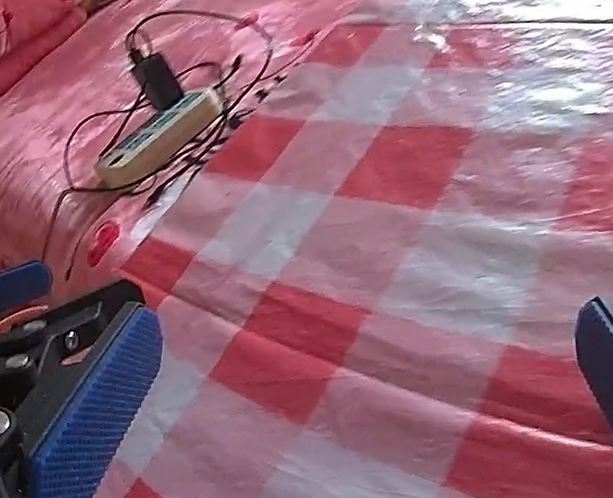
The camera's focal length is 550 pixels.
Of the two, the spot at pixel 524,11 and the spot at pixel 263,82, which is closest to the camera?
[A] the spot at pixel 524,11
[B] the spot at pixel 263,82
[A] the spot at pixel 524,11
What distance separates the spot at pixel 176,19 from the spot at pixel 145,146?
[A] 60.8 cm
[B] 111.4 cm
[A] 60.8 cm
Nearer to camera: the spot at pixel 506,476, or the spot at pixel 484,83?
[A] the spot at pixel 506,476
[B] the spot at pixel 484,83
[A] the spot at pixel 506,476
